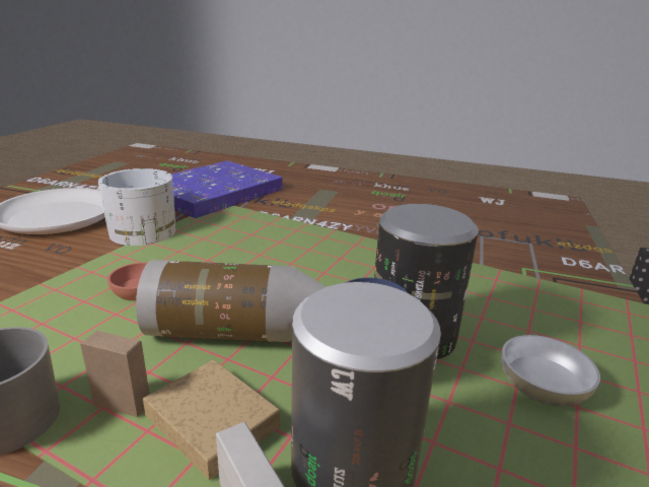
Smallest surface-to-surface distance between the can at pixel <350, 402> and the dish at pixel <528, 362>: 10 centimetres
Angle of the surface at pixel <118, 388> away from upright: 0 deg
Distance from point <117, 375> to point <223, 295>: 9 centimetres
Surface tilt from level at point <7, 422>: 87 deg
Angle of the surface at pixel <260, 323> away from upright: 2 deg
